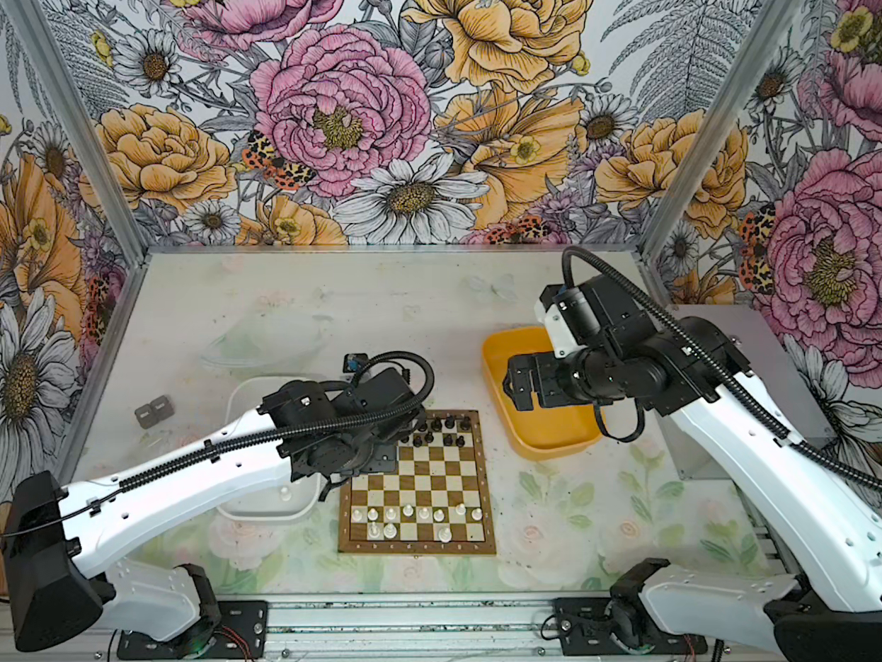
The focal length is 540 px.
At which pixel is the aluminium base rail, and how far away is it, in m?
(306, 631), 0.766 m
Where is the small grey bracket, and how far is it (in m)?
(161, 408), 0.962 m
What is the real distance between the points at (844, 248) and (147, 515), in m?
0.964
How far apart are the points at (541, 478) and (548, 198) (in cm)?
60.9
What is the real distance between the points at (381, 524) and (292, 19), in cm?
83.3
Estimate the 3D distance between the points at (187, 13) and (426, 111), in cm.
44.9
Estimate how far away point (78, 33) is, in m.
0.917
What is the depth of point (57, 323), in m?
0.976
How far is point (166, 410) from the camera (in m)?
0.968
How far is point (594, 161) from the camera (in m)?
1.121
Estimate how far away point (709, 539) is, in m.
0.837
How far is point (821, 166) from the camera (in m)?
0.821
